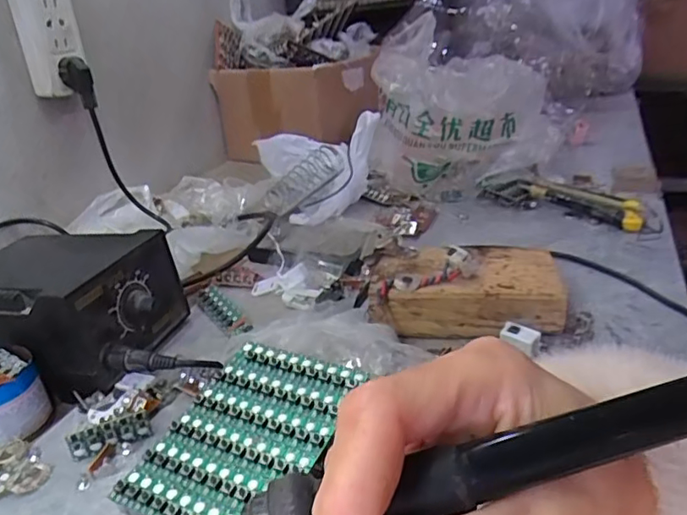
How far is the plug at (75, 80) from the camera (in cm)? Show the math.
Opposite edges: (62, 57), (97, 106)
Physical size ≈ 6.3 cm
Size in the image = √((97 - 62)² + (106 - 57)²) = 60 px
Focal length ≈ 560 px
Depth = focal length × physical size / size in the image = 560 × 6.3 / 60 = 58.8 cm
